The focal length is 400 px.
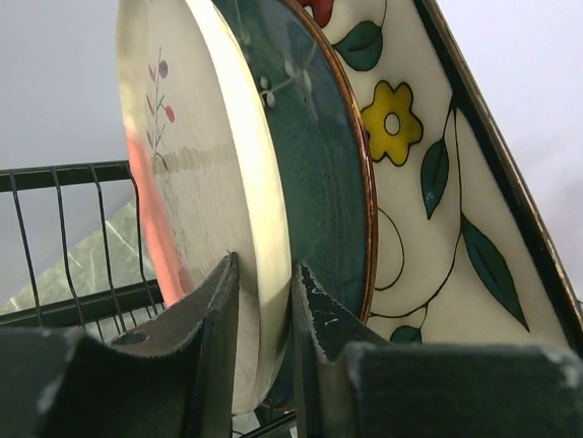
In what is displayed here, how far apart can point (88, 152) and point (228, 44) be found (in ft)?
1.332

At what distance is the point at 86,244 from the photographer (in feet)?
1.668

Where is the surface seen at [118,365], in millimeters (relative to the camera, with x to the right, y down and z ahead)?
(-15, 12, 33)

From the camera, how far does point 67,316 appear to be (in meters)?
0.381

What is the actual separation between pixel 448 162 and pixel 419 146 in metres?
0.014

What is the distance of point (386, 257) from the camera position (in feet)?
0.587

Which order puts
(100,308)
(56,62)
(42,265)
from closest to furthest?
(56,62), (100,308), (42,265)

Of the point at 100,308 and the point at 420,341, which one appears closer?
the point at 420,341

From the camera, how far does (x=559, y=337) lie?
11.8cm

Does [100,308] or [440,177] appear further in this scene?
[100,308]

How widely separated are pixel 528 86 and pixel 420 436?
0.674 m

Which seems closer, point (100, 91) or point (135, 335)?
point (135, 335)

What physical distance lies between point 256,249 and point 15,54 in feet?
1.060

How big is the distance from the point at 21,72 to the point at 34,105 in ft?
0.115

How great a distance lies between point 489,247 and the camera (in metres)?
0.130

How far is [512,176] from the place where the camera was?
4.58 inches

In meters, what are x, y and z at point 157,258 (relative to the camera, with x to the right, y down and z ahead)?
(-0.092, 0.027, 0.271)

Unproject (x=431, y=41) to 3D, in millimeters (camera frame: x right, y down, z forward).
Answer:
(46, -59, 132)

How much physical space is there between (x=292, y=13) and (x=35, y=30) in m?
0.286

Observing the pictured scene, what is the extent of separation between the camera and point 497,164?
0.390 ft

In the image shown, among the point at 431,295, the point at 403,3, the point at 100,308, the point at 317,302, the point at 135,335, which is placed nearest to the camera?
the point at 135,335

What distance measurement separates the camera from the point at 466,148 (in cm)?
12.8

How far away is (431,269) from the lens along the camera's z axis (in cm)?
16.1
